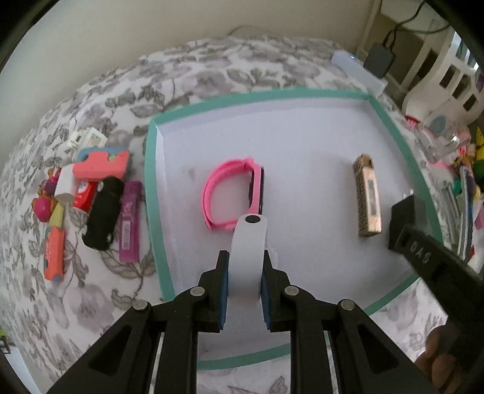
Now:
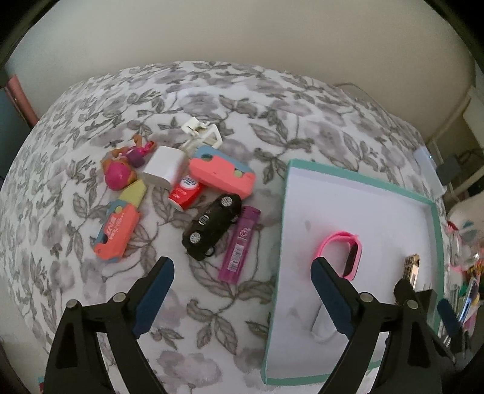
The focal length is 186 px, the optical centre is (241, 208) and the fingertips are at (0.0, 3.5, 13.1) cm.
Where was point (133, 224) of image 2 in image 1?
[60, 242]
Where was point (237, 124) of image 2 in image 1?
[120, 115]
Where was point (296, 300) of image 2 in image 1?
[200, 261]
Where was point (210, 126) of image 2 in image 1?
[89, 130]
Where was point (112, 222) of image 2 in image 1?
[47, 247]
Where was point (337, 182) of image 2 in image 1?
[220, 117]
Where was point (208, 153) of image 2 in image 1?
[85, 153]
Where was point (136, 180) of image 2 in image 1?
[56, 205]
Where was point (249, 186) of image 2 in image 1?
[123, 164]
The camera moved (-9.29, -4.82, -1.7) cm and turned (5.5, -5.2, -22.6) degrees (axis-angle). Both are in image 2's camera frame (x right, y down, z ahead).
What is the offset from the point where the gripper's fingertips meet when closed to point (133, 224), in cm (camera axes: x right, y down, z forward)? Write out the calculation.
In image 1: (60, 242)
Lens distortion: too large to triangulate
Depth ≈ 17.9 cm
Right of the camera ≈ -11.8 cm
Down from the camera ≈ 1.8 cm
From the fingertips = (right, down, depth) - fingertips = (-11.8, 1.8, 17.9) - (0.0, 3.5, 13.1) = (-11.8, -1.7, 4.8) cm
Would the fingertips close on that exact spot? no
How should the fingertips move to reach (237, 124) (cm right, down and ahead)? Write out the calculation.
In image 1: (120, 115)
Lens distortion: too large to triangulate
Depth ≈ 25.4 cm
Right of the camera ≈ -0.5 cm
Down from the camera ≈ -12.3 cm
From the fingertips = (right, down, depth) - fingertips = (-0.5, -12.3, 25.4) - (0.0, 3.5, 13.1) = (-0.5, -15.8, 12.3) cm
Would the fingertips close on that exact spot? no
